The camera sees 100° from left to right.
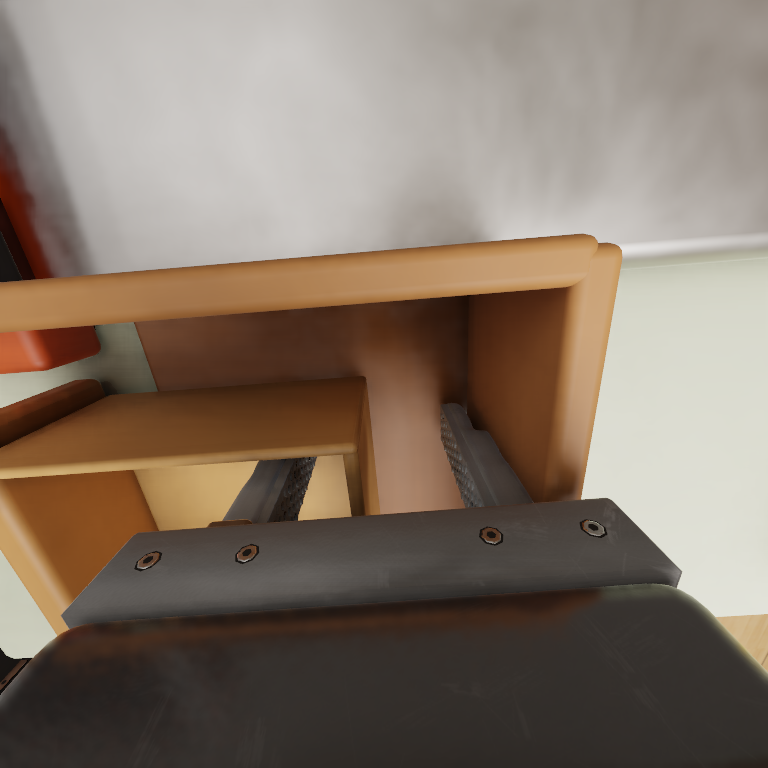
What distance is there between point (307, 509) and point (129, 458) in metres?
0.10

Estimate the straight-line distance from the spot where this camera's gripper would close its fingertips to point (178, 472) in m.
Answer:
0.11

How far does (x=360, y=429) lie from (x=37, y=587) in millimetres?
147

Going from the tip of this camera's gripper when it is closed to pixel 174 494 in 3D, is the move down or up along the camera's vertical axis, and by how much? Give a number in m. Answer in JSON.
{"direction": "down", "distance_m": 0.039}

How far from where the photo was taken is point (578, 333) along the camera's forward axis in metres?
0.07

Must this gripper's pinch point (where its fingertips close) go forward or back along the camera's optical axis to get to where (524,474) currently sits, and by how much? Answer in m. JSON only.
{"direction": "back", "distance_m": 0.066}

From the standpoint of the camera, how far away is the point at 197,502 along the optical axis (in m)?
0.18

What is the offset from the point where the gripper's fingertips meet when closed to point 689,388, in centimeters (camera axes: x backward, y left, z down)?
(-0.4, -16.2, -1.9)

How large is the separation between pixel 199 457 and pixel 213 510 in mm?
103

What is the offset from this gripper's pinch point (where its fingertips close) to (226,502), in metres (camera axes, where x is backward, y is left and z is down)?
(-0.016, 0.085, 0.044)

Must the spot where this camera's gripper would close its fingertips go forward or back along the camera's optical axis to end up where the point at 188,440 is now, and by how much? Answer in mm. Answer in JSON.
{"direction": "back", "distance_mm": 55}

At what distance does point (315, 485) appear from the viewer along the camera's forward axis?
0.572ft

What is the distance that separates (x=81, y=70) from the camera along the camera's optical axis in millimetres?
104

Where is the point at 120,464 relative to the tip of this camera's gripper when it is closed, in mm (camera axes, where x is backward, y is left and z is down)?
(64, 79, 3)

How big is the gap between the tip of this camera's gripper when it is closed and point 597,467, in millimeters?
130

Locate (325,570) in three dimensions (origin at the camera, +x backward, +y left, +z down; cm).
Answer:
(-6.1, 1.1, 3.6)

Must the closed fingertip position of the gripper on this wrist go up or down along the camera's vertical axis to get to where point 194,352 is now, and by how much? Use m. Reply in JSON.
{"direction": "up", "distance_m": 0.037}

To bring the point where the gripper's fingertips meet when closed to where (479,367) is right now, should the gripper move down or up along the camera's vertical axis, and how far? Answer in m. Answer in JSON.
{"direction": "up", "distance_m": 0.029}

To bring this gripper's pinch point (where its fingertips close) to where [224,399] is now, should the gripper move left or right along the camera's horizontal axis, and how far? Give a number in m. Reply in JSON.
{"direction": "left", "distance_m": 0.068}

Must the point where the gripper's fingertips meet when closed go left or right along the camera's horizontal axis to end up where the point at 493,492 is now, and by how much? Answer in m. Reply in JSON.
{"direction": "right", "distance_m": 0.035}
